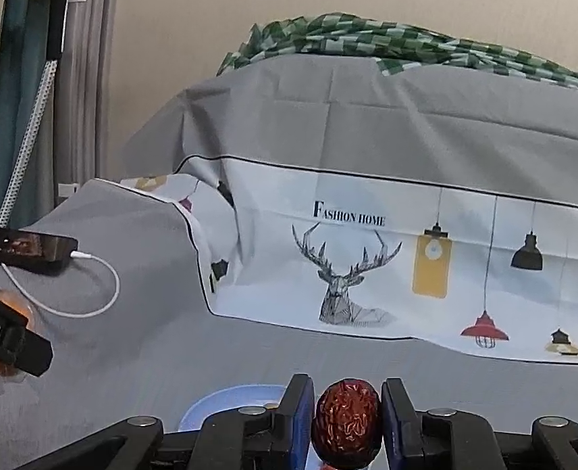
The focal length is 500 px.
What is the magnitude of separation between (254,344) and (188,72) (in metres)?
0.707

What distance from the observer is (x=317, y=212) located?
87.8cm

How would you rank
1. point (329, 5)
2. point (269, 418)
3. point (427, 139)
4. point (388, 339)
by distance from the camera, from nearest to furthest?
point (269, 418), point (388, 339), point (427, 139), point (329, 5)

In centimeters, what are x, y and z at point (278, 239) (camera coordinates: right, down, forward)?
(-1.8, 0.7, 86.6)

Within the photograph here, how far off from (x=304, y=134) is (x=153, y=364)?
1.596ft

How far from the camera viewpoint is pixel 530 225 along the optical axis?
0.783 meters

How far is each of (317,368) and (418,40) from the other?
25.38 inches

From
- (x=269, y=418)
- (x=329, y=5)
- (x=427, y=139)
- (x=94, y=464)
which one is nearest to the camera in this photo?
(x=94, y=464)

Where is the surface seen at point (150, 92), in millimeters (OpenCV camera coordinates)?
(-343, -346, 1171)

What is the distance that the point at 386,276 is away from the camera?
0.836 meters

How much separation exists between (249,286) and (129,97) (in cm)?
65.0

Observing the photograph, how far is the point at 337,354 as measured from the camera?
2.272 ft

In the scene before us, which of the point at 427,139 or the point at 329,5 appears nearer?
the point at 427,139

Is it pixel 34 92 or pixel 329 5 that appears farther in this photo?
pixel 329 5

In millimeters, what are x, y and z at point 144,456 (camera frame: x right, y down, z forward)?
(-26, 38, 80)

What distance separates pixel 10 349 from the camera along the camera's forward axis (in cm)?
14.9

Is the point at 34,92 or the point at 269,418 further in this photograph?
the point at 34,92

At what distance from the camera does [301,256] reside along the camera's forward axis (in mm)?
863

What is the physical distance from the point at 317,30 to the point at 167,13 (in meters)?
0.402

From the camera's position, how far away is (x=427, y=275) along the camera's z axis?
0.825 metres

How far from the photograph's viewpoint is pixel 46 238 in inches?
21.02

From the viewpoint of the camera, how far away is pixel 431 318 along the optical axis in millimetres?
784

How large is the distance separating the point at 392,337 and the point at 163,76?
2.678 ft
